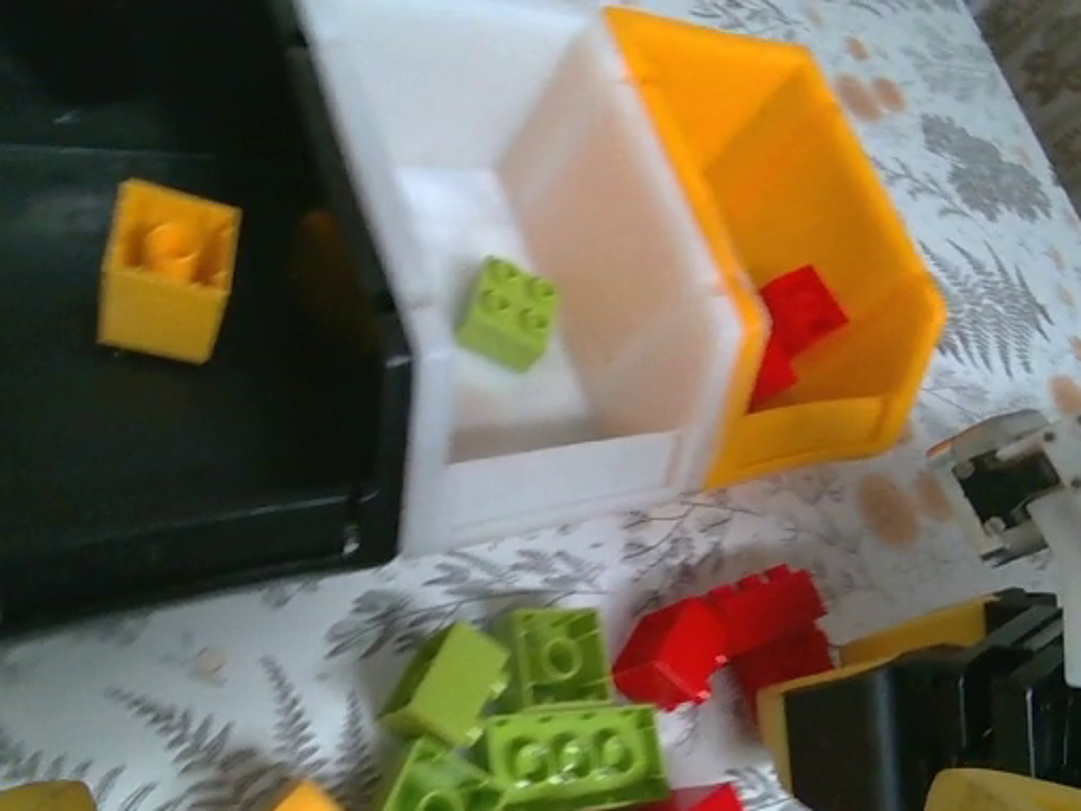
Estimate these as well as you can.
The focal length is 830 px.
**Was the camera aimed too far right to have the orange bin at (782, 190) centred?**
no

**If paper is unrolled rightward across the image from beyond both, which of the orange-yellow plastic lego at (175, 238) or the green lego at (510, 317) vanishes under it second?**
the green lego

